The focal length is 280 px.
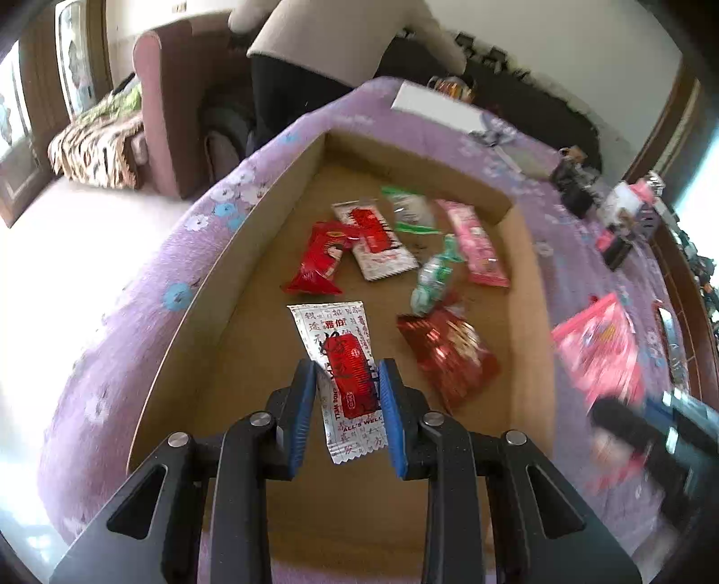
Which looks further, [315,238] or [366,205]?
[366,205]

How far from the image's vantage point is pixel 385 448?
0.135 metres

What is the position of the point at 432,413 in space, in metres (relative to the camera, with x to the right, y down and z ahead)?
(0.027, 0.037, 0.078)

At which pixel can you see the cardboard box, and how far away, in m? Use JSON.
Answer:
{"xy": [287, 189], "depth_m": 0.196}

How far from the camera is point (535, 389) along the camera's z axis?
144mm

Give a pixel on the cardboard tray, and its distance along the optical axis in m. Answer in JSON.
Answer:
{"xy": [252, 251], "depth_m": 0.169}

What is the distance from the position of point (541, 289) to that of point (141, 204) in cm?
164.5

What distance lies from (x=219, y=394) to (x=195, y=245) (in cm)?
10.6

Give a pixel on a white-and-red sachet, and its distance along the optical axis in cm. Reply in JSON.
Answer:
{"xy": [341, 359], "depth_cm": 11.7}

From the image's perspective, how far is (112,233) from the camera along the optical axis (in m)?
1.018

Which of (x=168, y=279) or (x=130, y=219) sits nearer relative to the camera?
(x=168, y=279)

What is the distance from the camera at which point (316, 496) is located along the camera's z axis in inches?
4.58

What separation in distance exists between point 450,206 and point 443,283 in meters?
0.098

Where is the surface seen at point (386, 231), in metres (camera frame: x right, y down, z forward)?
(0.029, -0.047, 0.201)

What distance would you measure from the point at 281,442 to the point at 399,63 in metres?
1.491

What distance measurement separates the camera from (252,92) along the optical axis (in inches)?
35.88

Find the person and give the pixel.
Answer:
[341,40]

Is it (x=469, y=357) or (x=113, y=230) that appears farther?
(x=113, y=230)

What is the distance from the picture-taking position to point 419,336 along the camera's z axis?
15.8 centimetres

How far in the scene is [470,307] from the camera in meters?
0.194

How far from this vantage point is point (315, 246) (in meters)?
0.177
